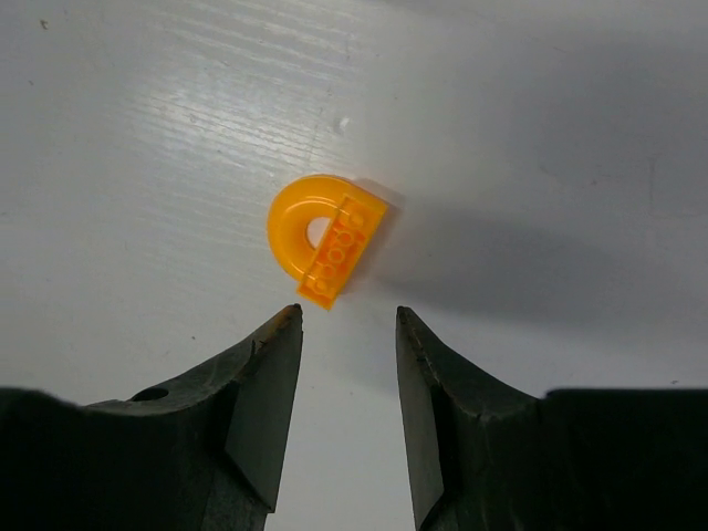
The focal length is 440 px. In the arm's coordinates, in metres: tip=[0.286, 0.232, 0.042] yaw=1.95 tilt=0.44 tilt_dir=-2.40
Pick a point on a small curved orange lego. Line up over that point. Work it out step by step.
Small curved orange lego: at (355, 212)
Where the gripper would land: (362, 274)
Error right in the picture ≈ -0.002 m
Error up in the picture ≈ 0.029 m
Picture right, in the arm's axes = (cos(yaw), sin(yaw)) = (cos(1.95), sin(1.95)) = (-0.370, 0.929)
Picture up, in the arm's axes = (-sin(yaw), cos(yaw)) = (-0.929, -0.370)
Move = error right × picture right + error up × picture up = -0.002 × (-0.370, 0.929) + 0.029 × (-0.929, -0.370) = (-0.026, -0.013) m
New position = tip + move = (0.286, 0.232) + (-0.026, -0.013) = (0.260, 0.219) m
Distance to move = √((-0.026)² + (-0.013)²) = 0.029 m
Lined up to begin with (within 0.02 m)? 0.029 ≥ 0.02, so no
